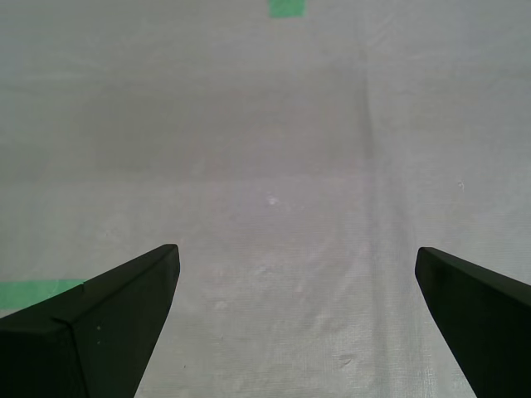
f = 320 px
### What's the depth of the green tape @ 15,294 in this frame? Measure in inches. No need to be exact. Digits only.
9

